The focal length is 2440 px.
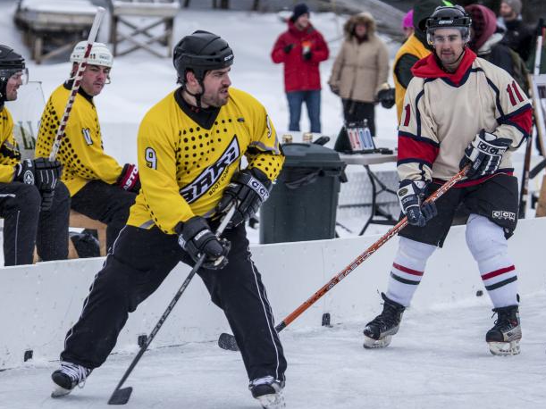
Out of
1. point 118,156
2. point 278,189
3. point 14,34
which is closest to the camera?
point 278,189

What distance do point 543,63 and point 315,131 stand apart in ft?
7.95

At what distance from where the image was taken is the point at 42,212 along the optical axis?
12613 millimetres

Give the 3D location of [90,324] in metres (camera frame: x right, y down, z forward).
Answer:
(-0.69, 0.45, 9.20)

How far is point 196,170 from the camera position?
9077 mm

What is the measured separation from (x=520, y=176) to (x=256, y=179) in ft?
36.8

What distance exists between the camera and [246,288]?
909cm

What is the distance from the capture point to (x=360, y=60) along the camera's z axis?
20.8 m

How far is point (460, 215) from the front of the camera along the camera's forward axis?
14.4 m

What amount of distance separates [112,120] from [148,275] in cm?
1633

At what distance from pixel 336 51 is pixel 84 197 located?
2869cm

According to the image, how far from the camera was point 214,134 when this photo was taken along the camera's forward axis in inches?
355

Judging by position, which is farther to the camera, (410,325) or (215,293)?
(410,325)

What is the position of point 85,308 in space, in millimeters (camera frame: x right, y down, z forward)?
(-714, 396, 9273)

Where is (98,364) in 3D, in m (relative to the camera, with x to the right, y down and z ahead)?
(-0.67, 0.61, 9.32)

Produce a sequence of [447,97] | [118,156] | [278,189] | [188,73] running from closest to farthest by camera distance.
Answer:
1. [188,73]
2. [447,97]
3. [278,189]
4. [118,156]

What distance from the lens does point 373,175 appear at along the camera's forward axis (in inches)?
705

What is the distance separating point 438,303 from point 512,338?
2.44 meters

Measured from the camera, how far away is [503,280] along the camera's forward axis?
11115 mm

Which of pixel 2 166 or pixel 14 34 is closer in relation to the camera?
pixel 2 166

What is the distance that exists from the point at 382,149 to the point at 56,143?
4.57 m

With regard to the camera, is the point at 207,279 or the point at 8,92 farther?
the point at 8,92

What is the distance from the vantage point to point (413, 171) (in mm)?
10978
